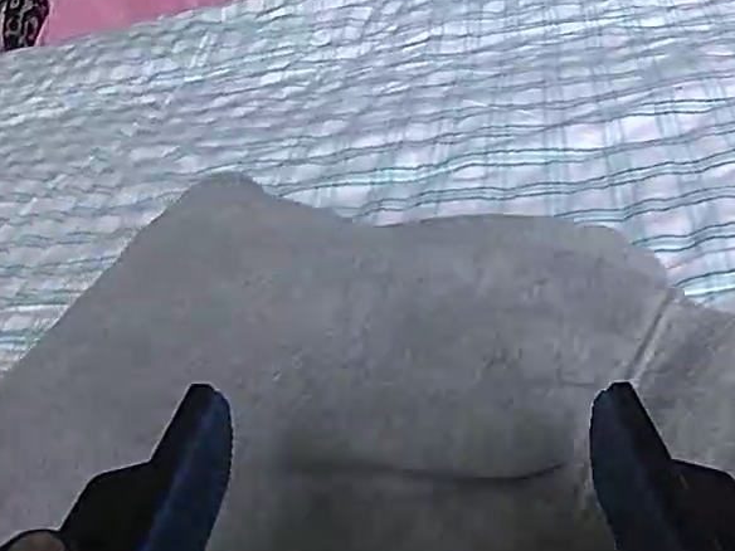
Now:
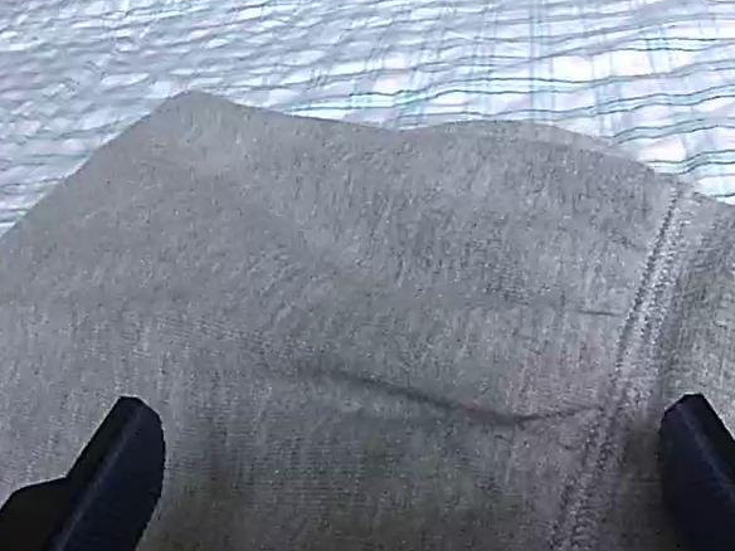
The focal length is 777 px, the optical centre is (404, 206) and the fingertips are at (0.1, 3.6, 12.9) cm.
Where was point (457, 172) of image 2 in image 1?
[465, 267]
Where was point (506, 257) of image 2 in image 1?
[507, 343]
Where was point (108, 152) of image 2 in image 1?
[144, 240]
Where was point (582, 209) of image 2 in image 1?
[580, 301]
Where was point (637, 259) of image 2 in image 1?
[627, 347]
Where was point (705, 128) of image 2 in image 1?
[710, 199]
